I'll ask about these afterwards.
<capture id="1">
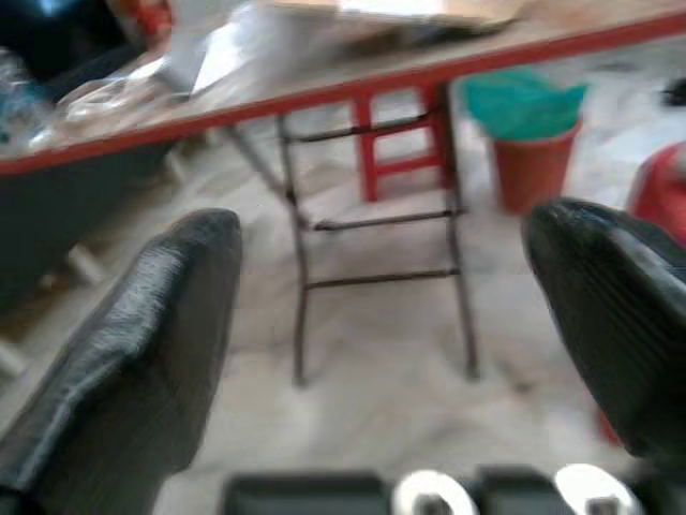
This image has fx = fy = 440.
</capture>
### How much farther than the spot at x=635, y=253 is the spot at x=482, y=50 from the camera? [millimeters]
about 386 millimetres

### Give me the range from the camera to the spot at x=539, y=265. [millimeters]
about 93 millimetres

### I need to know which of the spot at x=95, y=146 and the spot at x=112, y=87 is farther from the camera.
the spot at x=112, y=87

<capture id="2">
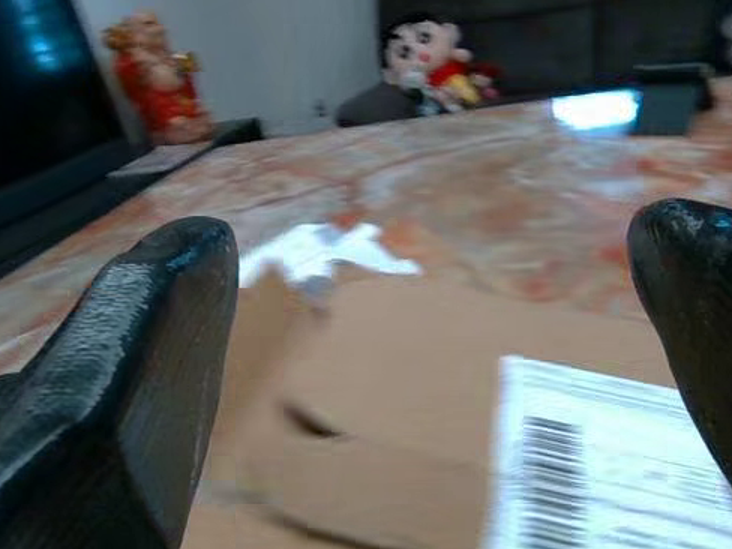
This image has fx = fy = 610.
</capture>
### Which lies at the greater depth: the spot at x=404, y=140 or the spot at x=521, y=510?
the spot at x=404, y=140

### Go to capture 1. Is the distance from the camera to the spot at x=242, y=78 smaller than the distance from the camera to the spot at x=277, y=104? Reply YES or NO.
NO

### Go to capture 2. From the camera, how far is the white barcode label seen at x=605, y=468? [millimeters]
about 200 millimetres

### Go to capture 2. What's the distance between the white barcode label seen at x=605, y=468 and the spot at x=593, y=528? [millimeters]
about 26 millimetres

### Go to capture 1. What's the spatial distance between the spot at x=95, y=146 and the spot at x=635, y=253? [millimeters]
about 656 millimetres

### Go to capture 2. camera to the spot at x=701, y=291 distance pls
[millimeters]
about 78 millimetres

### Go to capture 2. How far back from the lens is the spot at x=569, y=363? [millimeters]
about 244 millimetres

